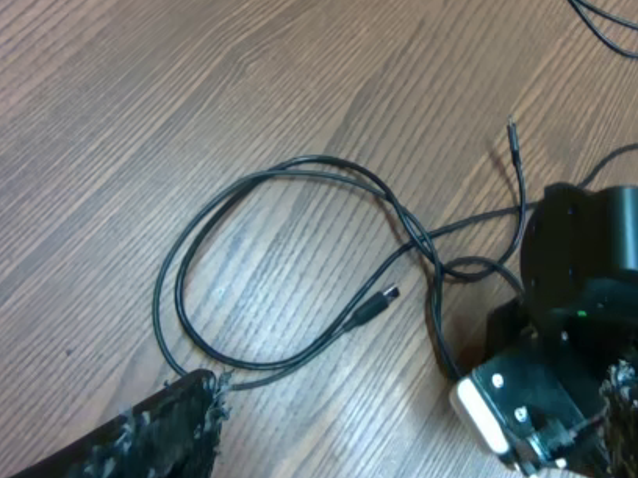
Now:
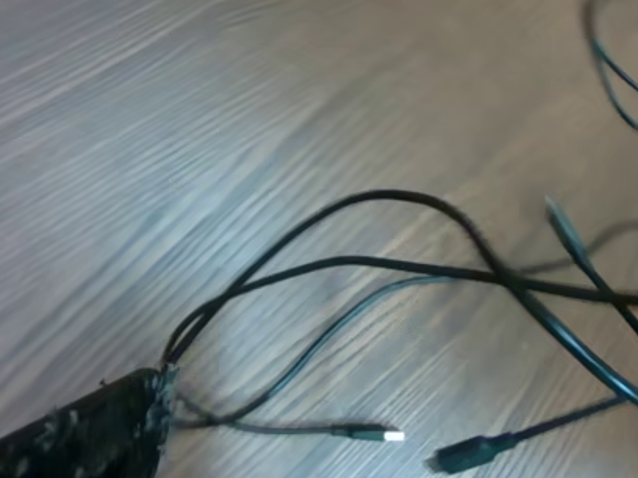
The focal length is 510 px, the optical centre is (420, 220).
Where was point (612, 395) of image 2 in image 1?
out of view
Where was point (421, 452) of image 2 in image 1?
hidden
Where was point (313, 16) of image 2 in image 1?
[317, 34]
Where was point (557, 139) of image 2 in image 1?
[561, 84]
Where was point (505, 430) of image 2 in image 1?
hidden
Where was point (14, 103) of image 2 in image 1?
[94, 175]
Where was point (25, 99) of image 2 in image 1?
[102, 169]
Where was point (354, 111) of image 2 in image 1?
[377, 106]
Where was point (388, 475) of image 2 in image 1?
hidden
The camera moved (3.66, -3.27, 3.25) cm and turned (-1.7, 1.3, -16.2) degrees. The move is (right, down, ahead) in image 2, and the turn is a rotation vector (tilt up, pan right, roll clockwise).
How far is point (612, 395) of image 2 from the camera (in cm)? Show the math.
In image 1: out of view, so can't triangulate
Estimated depth: about 45.5 cm
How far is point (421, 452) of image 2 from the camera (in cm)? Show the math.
In image 1: hidden, so can't triangulate
Estimated depth: about 37.9 cm
